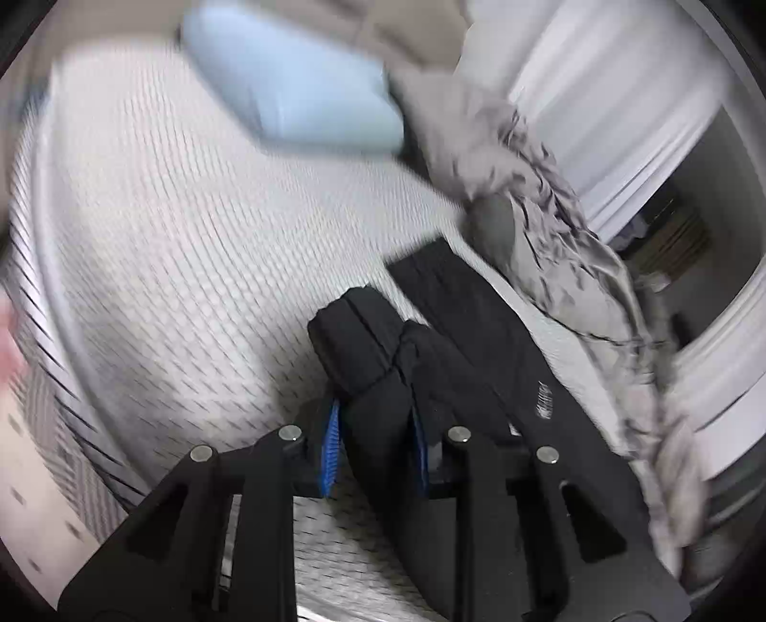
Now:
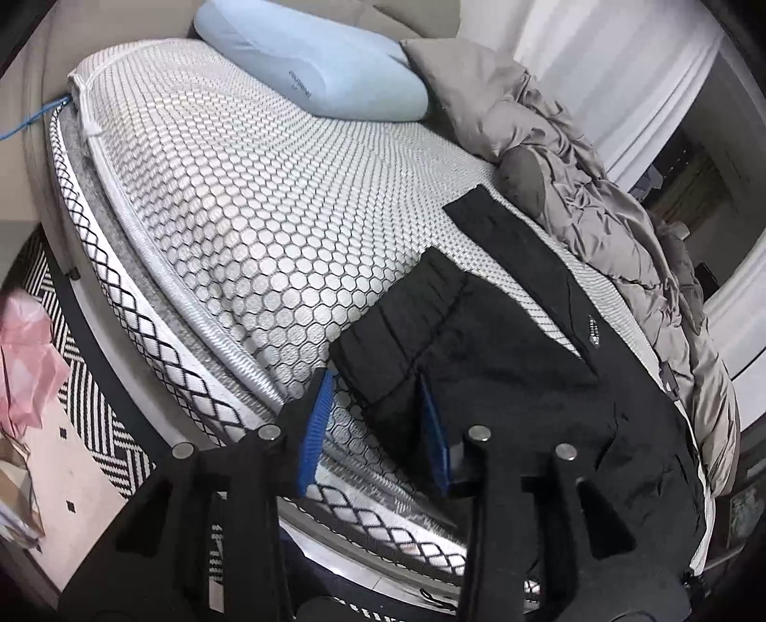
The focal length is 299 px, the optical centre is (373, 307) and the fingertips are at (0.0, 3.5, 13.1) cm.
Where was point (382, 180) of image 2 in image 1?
[322, 227]
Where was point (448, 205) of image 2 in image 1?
[393, 264]
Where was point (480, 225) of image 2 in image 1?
[424, 285]
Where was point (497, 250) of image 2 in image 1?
[437, 316]
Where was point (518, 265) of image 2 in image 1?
[459, 332]
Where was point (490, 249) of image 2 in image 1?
[427, 315]
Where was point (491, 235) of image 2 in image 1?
[434, 297]
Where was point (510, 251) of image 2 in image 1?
[452, 315]
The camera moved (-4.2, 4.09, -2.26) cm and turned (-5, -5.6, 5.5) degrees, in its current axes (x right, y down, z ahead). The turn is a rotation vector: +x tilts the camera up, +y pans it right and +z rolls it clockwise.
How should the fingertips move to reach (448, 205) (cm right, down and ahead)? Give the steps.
Match in image 1: (393, 264)
Lens distortion: too large to triangulate
Depth: about 32.7 cm
Right of the camera: about 8.8 cm
Down from the camera: about -11.9 cm
From the fingertips = (right, down, depth) - fingertips = (8.8, -11.9, 32.7) - (0.0, 3.5, 13.1) = (8.8, -15.4, 19.6) cm
If I closed now, would that point be between the fingertips? no
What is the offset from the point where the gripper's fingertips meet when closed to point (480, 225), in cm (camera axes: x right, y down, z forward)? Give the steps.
Match in image 1: (424, 285)
Lens distortion: too large to triangulate
Depth: about 32.7 cm
Right of the camera: about 12.6 cm
Down from the camera: about -9.7 cm
From the fingertips = (right, down, depth) - fingertips = (12.6, -9.7, 32.7) - (0.0, 3.5, 13.1) = (12.6, -13.2, 19.6) cm
If I closed now, would that point be between the fingertips? no
